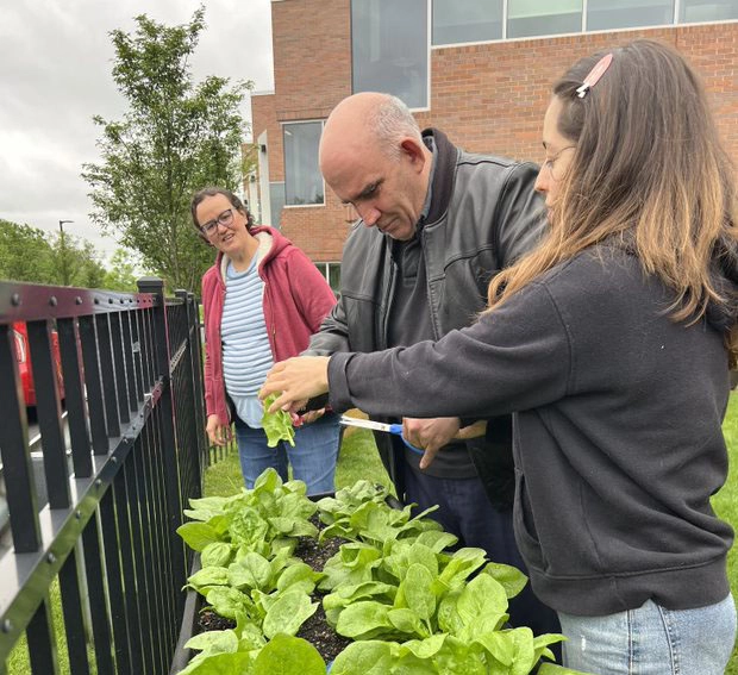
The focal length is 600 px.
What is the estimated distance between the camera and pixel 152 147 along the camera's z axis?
10219 mm

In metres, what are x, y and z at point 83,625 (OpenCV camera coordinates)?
(-0.48, 0.48, 1.00)

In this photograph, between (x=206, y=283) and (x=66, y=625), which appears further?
(x=206, y=283)

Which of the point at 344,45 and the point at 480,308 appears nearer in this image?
the point at 480,308

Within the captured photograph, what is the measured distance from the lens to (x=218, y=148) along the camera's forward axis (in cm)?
1027

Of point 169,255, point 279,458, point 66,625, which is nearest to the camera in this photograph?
point 66,625

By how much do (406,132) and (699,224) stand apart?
0.98 m

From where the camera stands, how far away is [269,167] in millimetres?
14328

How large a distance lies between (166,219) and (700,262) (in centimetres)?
1056

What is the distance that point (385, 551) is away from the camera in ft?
5.45

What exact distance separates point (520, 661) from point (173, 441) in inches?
68.9

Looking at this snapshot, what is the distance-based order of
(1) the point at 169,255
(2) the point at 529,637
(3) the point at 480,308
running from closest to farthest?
(2) the point at 529,637 < (3) the point at 480,308 < (1) the point at 169,255

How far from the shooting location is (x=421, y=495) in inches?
84.6

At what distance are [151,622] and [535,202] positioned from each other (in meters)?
1.67

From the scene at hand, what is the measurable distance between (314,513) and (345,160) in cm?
123

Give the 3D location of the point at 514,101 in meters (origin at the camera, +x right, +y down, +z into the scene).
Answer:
(2.71, -4.37, 11.07)

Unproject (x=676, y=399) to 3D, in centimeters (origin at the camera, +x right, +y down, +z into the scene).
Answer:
(57, 11, 110)

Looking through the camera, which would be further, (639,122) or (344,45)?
(344,45)

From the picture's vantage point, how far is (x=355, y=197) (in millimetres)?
1847

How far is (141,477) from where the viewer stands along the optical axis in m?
1.68

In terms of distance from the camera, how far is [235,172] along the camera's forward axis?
35.4ft

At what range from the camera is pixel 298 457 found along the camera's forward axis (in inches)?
120

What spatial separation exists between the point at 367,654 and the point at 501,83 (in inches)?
454
